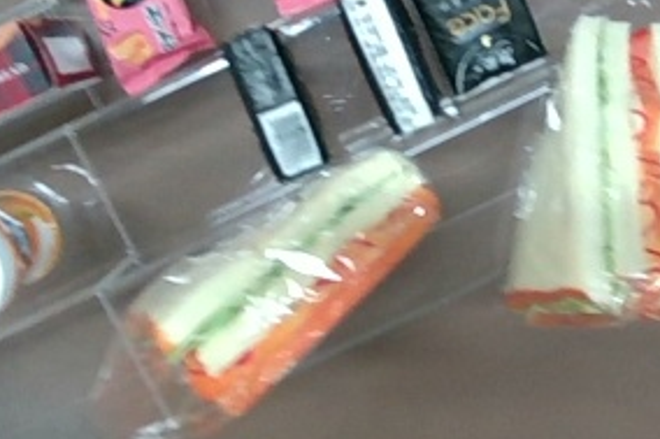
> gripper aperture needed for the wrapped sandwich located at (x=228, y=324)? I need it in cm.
5.1cm wide.
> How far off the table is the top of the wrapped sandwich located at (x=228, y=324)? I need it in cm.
Its top is 26.0cm up.
